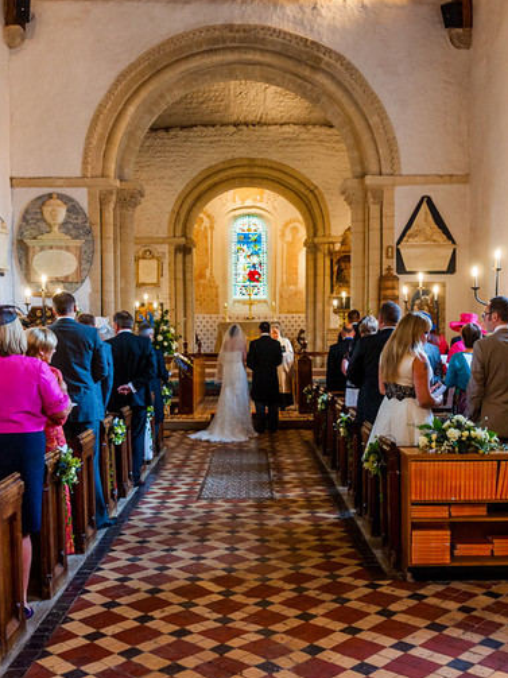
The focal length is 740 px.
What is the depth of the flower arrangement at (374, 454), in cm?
556.6
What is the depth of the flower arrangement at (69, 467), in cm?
471.5
